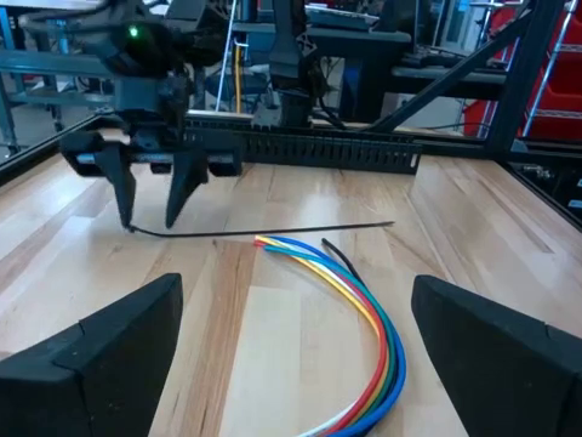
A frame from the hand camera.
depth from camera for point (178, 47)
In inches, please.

approximately 15.1 inches

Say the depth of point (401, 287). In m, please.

approximately 0.379 meters

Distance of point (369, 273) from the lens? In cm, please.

approximately 39.1 centimeters

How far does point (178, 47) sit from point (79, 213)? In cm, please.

approximately 22.2 centimeters

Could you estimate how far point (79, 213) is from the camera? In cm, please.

approximately 44.6 centimeters

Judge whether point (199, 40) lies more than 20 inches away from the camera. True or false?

false

